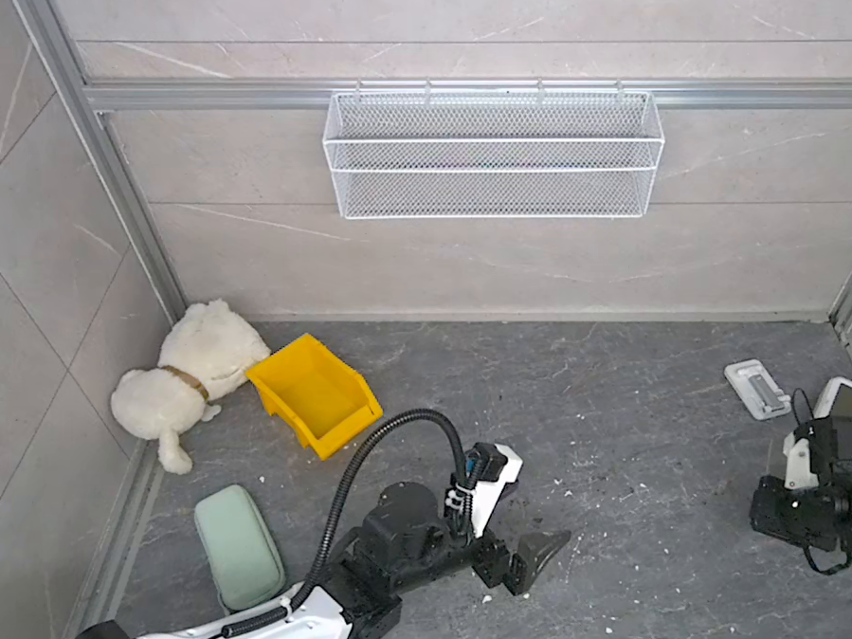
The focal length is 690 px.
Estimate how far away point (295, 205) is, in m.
1.083
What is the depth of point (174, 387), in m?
1.037
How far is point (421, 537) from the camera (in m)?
0.638
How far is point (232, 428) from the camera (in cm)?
109.1
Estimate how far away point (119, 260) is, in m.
1.076
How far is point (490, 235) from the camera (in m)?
1.145
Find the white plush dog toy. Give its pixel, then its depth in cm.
(207, 349), 107.3 cm
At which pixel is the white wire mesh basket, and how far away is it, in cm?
(397, 162), 90.5 cm
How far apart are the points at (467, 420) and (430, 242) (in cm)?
30.7
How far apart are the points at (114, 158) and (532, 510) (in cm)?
78.6
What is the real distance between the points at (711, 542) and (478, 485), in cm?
45.0
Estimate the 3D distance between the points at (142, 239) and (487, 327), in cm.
58.0
